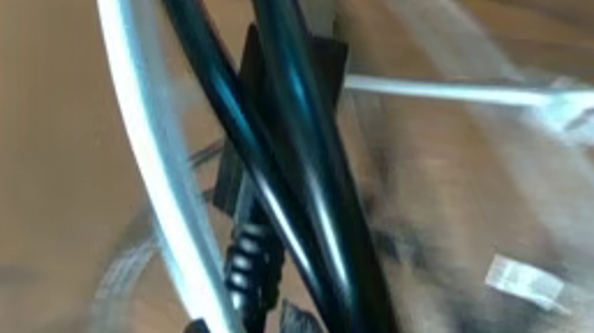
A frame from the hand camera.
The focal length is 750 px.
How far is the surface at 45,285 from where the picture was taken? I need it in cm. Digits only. 44.3
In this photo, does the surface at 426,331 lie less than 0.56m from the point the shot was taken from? yes
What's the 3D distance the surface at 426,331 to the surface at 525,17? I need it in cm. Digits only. 12.1
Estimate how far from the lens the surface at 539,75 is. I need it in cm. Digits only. 27.0
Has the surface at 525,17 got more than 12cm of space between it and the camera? yes
